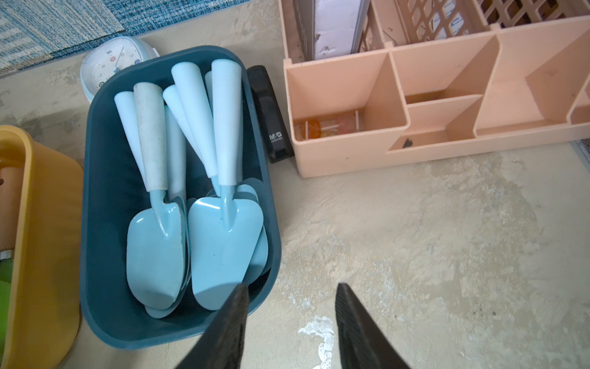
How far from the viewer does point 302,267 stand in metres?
0.217

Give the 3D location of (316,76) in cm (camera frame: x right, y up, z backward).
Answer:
(2.1, 8.5, -17.7)

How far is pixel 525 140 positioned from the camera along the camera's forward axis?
20.3cm

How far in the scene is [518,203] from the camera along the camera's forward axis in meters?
0.214

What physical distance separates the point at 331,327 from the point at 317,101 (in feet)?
0.684

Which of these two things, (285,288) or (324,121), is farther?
(324,121)

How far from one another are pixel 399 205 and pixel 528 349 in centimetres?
15.5

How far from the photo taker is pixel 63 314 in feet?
0.663

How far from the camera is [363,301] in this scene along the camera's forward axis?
8.05 inches

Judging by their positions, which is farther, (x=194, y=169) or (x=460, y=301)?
(x=194, y=169)

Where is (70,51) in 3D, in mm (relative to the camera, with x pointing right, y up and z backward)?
(-373, 207, -347)

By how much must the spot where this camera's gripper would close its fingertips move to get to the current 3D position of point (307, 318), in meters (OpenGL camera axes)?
(0.015, -0.075, -0.110)

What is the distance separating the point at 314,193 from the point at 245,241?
90 millimetres

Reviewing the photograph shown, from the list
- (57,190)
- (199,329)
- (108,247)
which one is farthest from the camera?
(57,190)

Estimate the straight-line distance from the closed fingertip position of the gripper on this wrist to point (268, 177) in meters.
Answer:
0.100

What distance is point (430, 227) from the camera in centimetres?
21.6

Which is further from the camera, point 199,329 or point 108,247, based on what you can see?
point 108,247

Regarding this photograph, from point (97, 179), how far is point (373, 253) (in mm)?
279

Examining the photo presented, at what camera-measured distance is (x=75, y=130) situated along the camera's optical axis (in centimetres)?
28.7

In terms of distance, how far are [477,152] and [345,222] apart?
157mm

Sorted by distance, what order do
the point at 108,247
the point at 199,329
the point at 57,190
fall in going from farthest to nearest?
1. the point at 57,190
2. the point at 108,247
3. the point at 199,329

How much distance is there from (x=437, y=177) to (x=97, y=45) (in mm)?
547

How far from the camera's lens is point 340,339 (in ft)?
0.295

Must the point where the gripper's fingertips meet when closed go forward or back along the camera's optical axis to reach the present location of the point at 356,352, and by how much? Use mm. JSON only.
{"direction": "back", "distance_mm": 25}

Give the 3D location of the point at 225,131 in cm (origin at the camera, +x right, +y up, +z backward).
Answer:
(-6.3, 4.6, -19.9)

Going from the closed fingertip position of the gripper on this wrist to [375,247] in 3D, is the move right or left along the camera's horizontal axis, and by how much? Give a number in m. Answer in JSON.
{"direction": "right", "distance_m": 0.087}

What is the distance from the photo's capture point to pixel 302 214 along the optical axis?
9.10 inches
